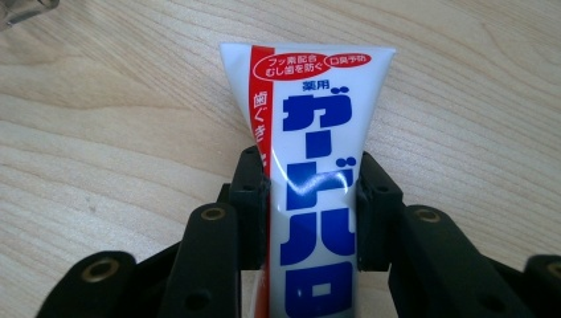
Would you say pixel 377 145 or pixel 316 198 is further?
pixel 377 145

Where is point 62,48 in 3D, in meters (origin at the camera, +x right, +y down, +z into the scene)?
(-0.096, -0.049, 0.126)

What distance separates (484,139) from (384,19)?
6.8 centimetres

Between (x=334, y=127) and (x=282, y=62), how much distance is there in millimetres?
27

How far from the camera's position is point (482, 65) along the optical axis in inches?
4.98

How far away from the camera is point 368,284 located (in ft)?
0.366

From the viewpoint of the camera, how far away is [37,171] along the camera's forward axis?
0.388ft

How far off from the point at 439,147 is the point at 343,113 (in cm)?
6.2

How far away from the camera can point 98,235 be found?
11.5 cm

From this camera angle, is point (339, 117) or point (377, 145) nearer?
point (339, 117)

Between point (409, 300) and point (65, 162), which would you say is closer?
point (409, 300)

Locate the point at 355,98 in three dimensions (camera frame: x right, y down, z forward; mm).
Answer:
(22, -18, 86)

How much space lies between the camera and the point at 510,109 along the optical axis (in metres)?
0.123

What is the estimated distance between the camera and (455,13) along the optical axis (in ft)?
0.427

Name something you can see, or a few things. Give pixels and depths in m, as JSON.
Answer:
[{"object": "tabletop", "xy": [99, 133], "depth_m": 0.121}, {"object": "toothpaste tube", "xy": [311, 133], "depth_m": 0.082}]

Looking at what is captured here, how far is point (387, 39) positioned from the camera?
12.8 centimetres

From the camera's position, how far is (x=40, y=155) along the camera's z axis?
119 millimetres

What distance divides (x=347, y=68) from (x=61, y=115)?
0.119 meters
